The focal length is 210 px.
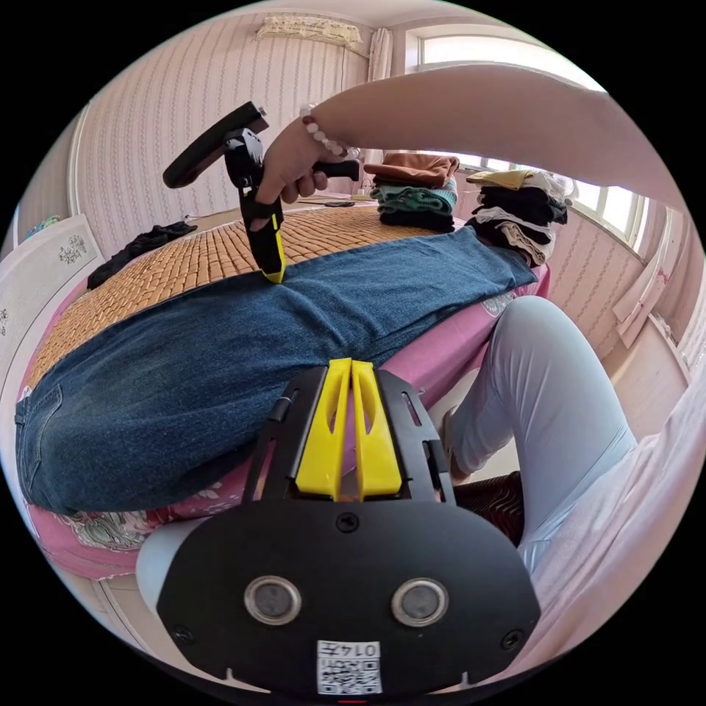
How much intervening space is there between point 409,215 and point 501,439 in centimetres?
79.2

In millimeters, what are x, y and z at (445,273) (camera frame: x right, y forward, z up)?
(168, 343, 161)

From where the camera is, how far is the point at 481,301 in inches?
13.21

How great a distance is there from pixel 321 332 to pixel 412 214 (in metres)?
0.718

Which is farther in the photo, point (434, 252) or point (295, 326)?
point (434, 252)

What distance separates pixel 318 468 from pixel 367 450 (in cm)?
1.9

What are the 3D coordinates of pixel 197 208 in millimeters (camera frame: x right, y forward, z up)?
(-1499, 1294, 1448)

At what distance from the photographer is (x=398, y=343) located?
8.85 inches

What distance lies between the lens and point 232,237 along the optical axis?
0.566m

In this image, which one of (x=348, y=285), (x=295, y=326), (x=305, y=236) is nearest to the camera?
(x=295, y=326)

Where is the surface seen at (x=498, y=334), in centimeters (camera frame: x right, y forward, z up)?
(30.6, 37.8, 5.5)

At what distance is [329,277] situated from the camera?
295 millimetres

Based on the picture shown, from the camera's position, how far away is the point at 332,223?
641 millimetres

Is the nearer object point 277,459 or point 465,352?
point 277,459

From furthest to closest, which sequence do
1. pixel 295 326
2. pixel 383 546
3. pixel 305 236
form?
pixel 305 236
pixel 295 326
pixel 383 546

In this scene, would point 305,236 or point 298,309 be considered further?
point 305,236

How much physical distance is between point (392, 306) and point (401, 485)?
0.220 metres

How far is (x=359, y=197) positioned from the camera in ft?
4.499

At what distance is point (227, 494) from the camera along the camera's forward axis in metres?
0.139

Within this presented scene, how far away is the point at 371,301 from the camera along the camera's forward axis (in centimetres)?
25.0

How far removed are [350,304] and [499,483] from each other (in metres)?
0.491

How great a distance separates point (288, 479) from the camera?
6.2 centimetres

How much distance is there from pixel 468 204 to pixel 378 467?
7.132 feet
